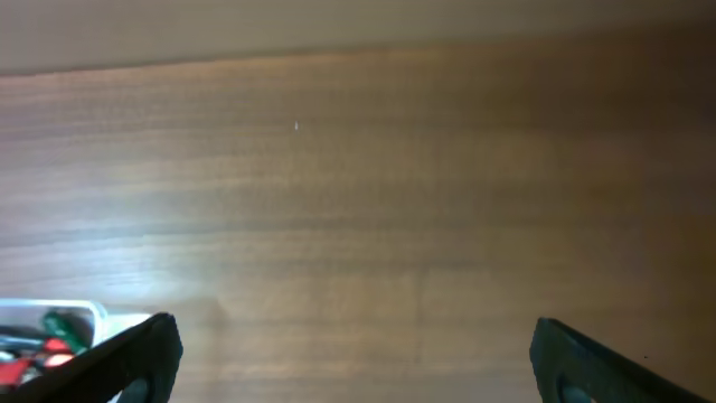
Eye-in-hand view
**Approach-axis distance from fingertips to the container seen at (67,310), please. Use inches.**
approx. 9.1in

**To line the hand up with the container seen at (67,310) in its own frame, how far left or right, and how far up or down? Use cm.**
left: 31.2cm, down: 19.9cm

